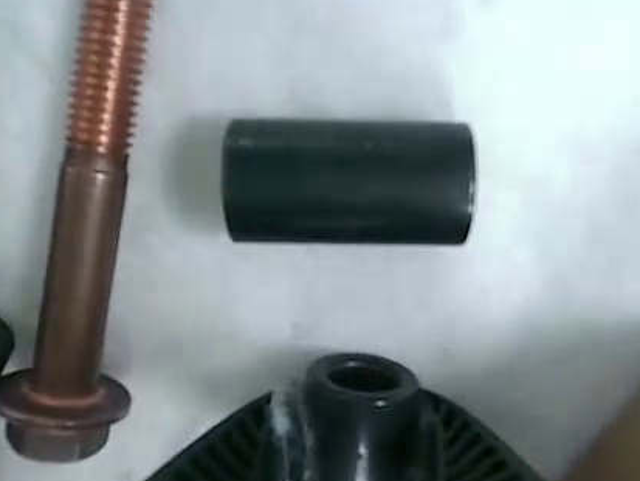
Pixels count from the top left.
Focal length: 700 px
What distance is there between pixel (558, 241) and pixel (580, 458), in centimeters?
4.3
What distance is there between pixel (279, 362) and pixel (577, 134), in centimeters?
6.3
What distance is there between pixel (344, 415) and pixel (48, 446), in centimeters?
4.7
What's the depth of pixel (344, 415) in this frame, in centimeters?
10.7
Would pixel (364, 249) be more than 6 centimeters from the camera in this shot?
yes
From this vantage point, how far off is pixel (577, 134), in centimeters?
11.3
